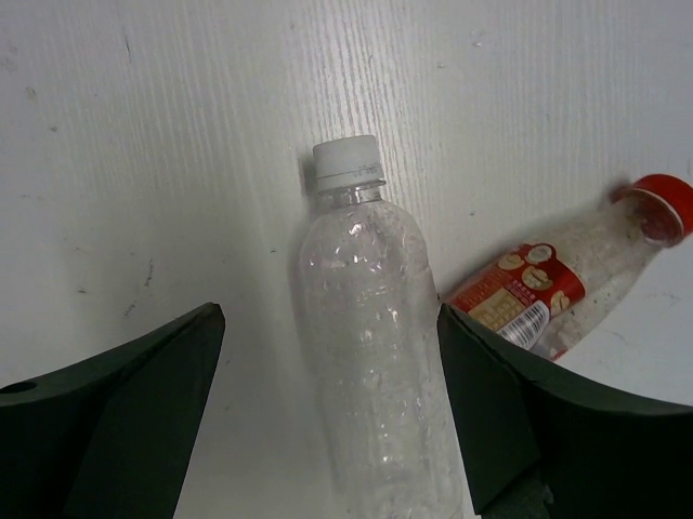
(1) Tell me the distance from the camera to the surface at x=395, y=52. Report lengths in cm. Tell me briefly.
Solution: 21.8 cm, roughly.
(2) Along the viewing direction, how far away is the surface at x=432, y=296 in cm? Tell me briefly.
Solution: 24.6 cm or so.
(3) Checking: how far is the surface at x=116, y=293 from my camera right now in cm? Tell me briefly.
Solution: About 22.3 cm.
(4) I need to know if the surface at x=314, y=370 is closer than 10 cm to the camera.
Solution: no
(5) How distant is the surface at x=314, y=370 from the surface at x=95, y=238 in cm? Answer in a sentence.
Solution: That's roughly 13.7 cm.
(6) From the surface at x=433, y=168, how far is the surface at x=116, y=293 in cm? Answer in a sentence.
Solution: I get 18.3 cm.
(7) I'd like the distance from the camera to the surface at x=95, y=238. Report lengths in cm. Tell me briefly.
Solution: Around 21.7 cm.
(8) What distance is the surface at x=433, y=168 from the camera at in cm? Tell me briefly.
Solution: 23.2 cm.
